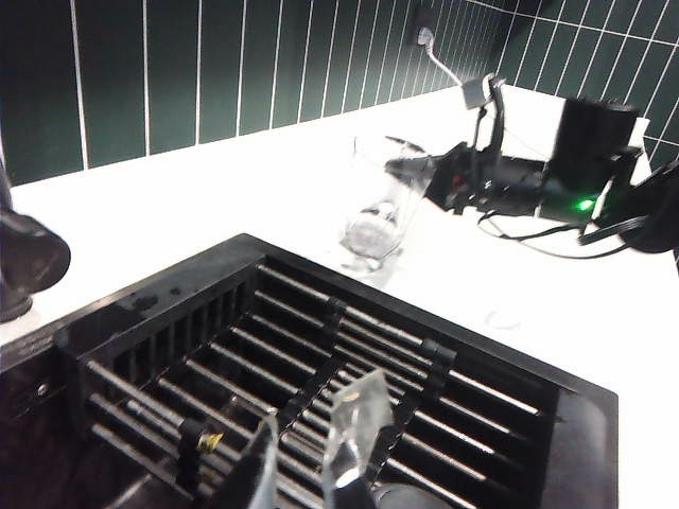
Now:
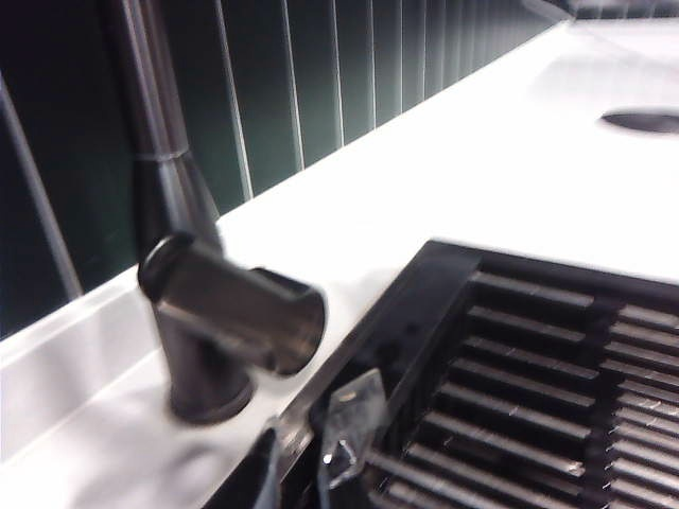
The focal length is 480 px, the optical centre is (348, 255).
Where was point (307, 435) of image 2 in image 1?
[49, 344]
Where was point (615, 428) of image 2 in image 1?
[321, 391]
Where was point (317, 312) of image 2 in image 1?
[58, 253]
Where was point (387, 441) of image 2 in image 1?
[121, 363]
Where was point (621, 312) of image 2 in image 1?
[347, 309]
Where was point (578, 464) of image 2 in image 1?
[276, 409]
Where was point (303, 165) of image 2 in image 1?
[149, 152]
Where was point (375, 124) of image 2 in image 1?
[237, 133]
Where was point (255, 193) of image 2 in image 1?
[92, 165]
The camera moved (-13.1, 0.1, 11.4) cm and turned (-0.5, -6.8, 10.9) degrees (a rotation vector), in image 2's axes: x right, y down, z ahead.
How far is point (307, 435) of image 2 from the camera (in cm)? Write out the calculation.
Same point in image 1: (49, 344)
Lens distortion: small
Without the rotation = (49, 344) rotated by (0.5, 6.8, -10.9) degrees = (143, 381)
Shift in x = 143 − 307 = -164 px
Pixels from centre = 143 − 348 = -205 px
Depth = (focal length × move right − pixels from centre × move ahead) ÷ shift = (480 × (-13.1) − (-205) × 11.4) ÷ (-164) = (-6288 − (-2337)) ÷ (-164) = -3951 ÷ (-164) = 24.1 cm
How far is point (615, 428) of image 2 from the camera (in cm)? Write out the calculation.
Same point in image 1: (321, 391)
Lens distortion: small
Without the rotation = (321, 391) rotated by (0.5, 6.8, -10.9) degrees = (404, 384)
Shift in x = 404 − 615 = -211 px
Pixels from centre = 404 − 348 = 56 px
Depth = (focal length × move right − pixels from centre × move ahead) ÷ shift = (480 × (-13.1) − 56 × 11.4) ÷ (-211) = (-6288 − 638.4) ÷ (-211) = -6926.4 ÷ (-211) = 32.8 cm
